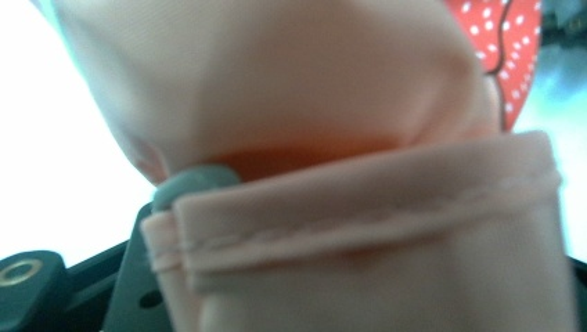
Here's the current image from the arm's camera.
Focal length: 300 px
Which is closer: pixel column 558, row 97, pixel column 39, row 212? pixel column 39, row 212
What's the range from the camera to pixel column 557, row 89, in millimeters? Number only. 229
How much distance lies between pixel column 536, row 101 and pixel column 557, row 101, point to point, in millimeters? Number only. 18
